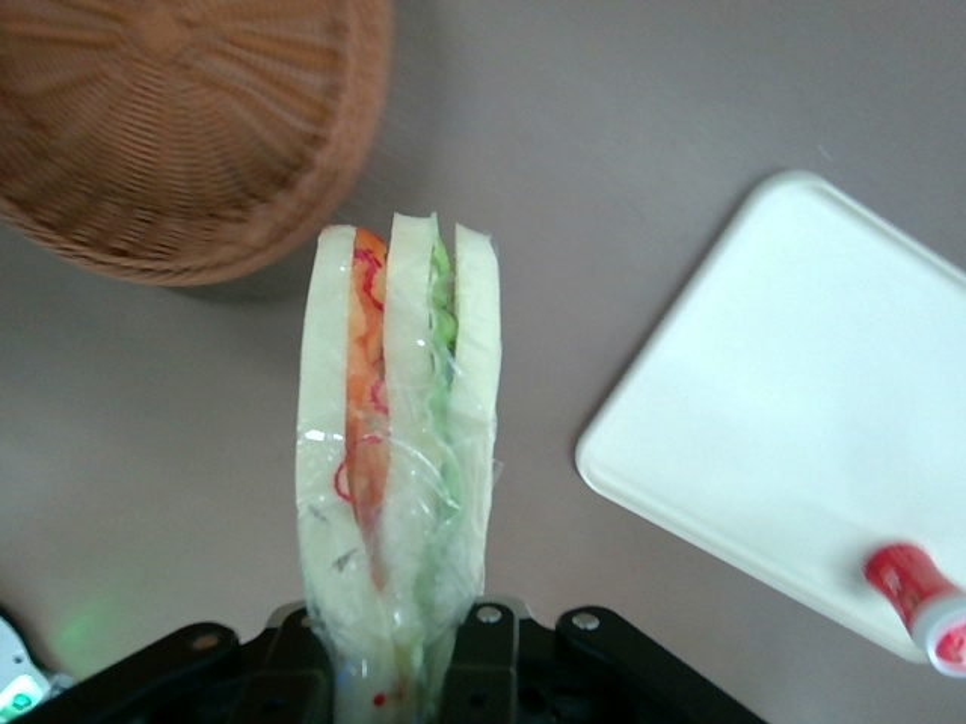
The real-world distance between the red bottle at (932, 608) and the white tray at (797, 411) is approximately 175 millimetres.
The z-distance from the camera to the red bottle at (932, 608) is 431 millimetres.
